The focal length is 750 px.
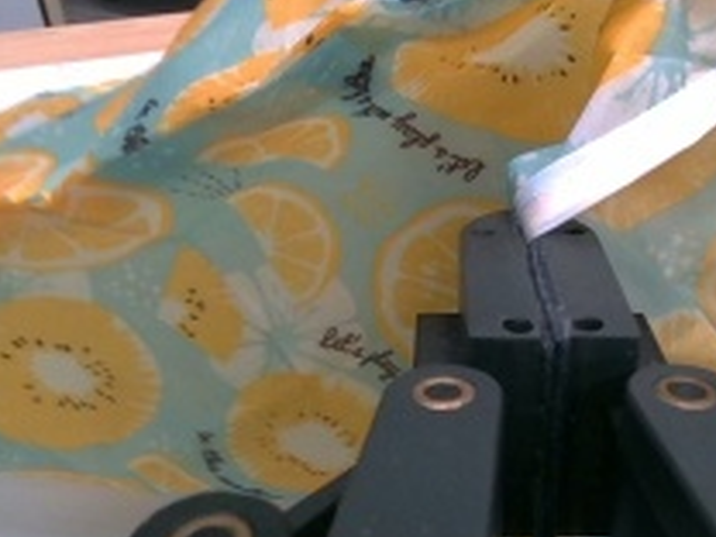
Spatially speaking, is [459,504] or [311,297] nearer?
[459,504]

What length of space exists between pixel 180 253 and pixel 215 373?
0.032m

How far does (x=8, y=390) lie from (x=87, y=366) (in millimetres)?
24

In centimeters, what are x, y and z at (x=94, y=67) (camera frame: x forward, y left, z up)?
(46.6, 15.8, 12.2)

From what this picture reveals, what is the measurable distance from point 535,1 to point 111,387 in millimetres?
136

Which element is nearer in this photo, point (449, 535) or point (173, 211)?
point (449, 535)

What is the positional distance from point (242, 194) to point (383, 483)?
96mm

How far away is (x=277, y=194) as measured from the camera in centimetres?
14.6

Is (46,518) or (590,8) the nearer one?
(590,8)

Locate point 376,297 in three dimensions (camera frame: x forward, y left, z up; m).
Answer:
(0.154, -0.004, -0.006)

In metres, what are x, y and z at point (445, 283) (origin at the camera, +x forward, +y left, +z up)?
(0.146, -0.017, -0.003)

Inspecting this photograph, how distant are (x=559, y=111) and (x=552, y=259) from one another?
3.4 centimetres

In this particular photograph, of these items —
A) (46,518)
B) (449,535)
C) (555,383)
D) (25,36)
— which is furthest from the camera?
(25,36)

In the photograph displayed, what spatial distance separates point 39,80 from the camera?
45.1 cm

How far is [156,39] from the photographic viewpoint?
20.65 inches

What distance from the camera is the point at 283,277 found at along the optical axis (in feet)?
0.521

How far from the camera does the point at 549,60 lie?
0.109 metres

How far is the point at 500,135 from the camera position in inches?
4.85

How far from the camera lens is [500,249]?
10.0 centimetres

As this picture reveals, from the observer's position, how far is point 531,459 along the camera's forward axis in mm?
82

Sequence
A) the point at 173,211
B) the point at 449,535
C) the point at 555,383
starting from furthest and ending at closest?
the point at 173,211 → the point at 555,383 → the point at 449,535

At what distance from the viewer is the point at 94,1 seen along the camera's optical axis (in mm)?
1904

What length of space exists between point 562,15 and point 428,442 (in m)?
0.067
